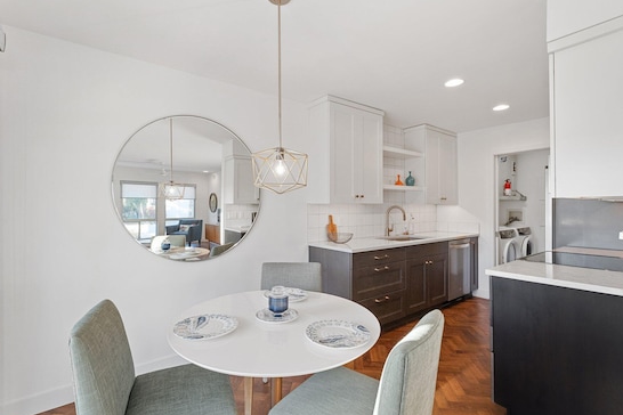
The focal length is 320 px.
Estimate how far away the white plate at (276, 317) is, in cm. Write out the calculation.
Opposite edges: (255, 315), (298, 316)
Physical size ~ 21.1 cm
Size in the image = sqrt((298 - 255)**2 + (316 - 315)**2) = 43 px
Distance = focal length * physical size / size in the image = 320 * 21.1 / 43 = 157.0 cm
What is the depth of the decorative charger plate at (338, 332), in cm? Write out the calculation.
Opposite edges: (305, 334), (370, 334)
Physical size ~ 27.9 cm
Size in the image = 370 - 305 = 65 px
Distance = focal length * physical size / size in the image = 320 * 27.9 / 65 = 137.4 cm
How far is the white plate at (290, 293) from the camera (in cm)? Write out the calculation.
Opposite edges: (264, 291), (307, 296)
Physical size ~ 26.1 cm
Size in the image = sqrt((307 - 264)**2 + (296 - 291)**2) = 43 px
Distance = focal length * physical size / size in the image = 320 * 26.1 / 43 = 194.2 cm
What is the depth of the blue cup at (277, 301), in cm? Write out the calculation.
Opposite edges: (278, 286), (278, 316)
Physical size ~ 14.6 cm
Size in the image = 316 - 286 = 30 px
Distance = focal length * physical size / size in the image = 320 * 14.6 / 30 = 155.7 cm
